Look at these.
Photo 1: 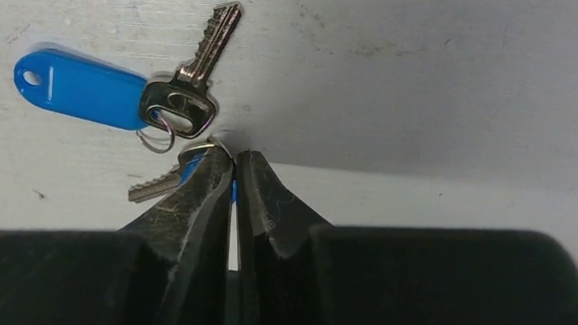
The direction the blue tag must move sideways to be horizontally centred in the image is right.
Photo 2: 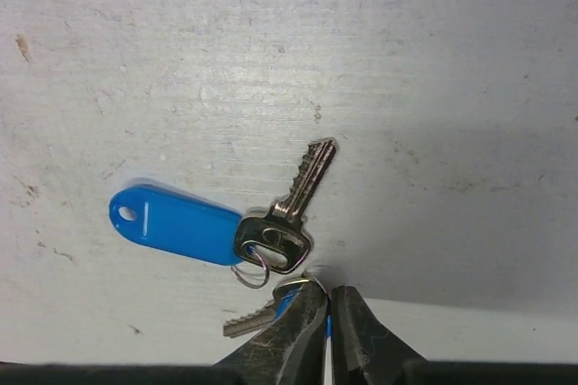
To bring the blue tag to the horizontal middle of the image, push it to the right.
